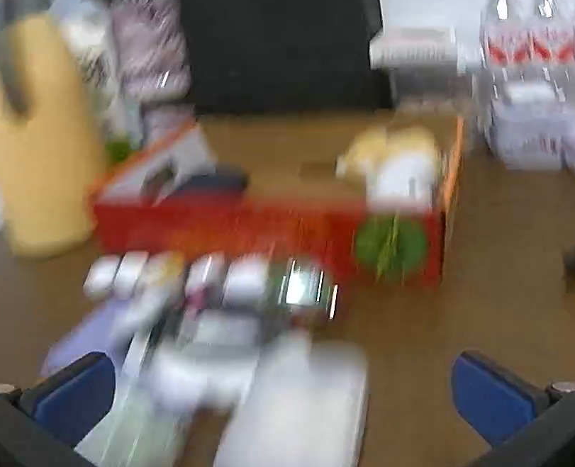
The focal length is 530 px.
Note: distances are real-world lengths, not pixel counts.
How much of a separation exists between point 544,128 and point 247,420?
0.471 meters

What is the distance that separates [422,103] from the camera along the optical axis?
1.942ft

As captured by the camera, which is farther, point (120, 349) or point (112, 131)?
point (112, 131)

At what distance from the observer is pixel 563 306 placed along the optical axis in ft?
1.114

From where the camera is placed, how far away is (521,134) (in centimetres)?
55.2

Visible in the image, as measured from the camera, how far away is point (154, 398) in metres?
0.291

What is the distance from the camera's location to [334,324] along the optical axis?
0.365 meters

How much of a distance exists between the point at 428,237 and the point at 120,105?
51.8 centimetres

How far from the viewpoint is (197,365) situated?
0.305 meters

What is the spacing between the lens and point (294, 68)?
24.66 inches

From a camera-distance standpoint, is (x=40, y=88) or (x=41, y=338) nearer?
(x=41, y=338)

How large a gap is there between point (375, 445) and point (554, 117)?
43.9 cm

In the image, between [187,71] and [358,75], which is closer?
[358,75]

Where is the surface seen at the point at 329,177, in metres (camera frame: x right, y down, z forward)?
(0.046, -0.062, 0.583)

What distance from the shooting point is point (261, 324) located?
344mm

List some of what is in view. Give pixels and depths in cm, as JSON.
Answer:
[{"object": "dark blue pouch", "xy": [211, 182], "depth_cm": 57.4}, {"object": "white flat box", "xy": [294, 428], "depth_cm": 23.9}]

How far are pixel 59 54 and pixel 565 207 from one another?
52.8 centimetres

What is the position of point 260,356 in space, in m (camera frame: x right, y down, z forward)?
(-0.016, 0.074, 0.316)
